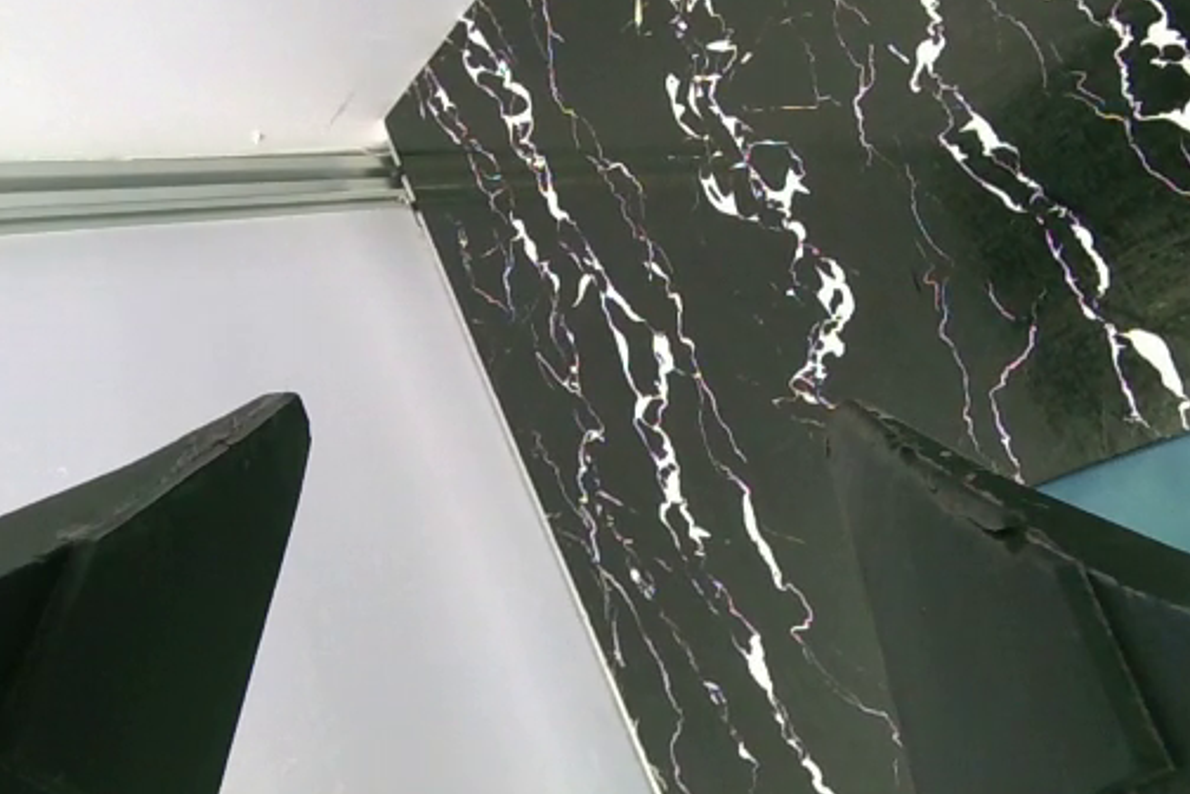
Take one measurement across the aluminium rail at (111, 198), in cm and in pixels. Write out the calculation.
Physical span: about 3.8 cm
Edge pixels: (110, 162), (112, 226)
Span in pixels = sqrt((112 - 110)^2 + (226 - 162)^2) = 64 px
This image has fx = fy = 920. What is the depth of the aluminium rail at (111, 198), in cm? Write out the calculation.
Depth = focal length * physical span / span in pixels = 920 * 3.8 / 64 = 54.6 cm
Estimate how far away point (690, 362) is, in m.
0.47
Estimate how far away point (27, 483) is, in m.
0.46
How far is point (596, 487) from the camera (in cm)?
52.9
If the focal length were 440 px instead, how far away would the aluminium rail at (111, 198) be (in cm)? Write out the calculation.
Depth = focal length * physical span / span in pixels = 440 * 3.8 / 64 = 26.1 cm
